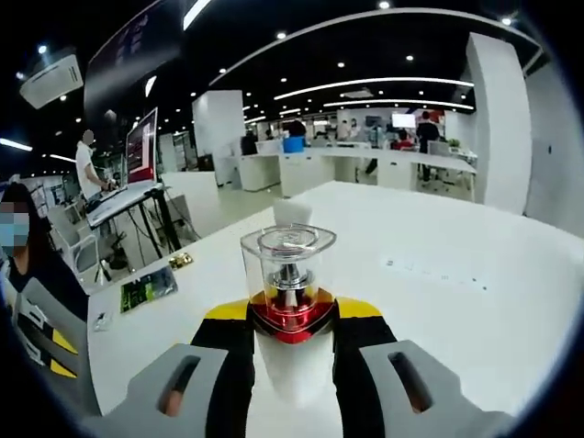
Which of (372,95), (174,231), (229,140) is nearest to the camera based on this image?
(174,231)

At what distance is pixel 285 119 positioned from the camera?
17.063 feet

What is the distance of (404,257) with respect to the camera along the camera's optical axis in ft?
1.21

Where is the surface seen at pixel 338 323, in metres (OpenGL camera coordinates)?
(0.021, -0.048, -0.078)

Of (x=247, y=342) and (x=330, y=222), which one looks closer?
(x=247, y=342)

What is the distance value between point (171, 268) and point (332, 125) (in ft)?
19.26

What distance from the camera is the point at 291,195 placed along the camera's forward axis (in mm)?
3105

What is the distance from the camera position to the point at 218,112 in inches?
152.79

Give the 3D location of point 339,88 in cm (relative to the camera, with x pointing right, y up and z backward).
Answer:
(138.8, 382.9, -465.0)

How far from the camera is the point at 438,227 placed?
459 millimetres

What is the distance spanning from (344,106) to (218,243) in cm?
609.2

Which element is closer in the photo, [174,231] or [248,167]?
[174,231]

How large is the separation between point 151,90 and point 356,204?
468.7 cm

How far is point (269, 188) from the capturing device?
152.56 inches

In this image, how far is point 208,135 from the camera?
3.99 metres

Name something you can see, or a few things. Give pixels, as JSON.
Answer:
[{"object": "clear-capped white pump bottle", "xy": [289, 303]}]

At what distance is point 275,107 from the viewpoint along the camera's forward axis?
16.898 feet

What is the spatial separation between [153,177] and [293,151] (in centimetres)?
273.7
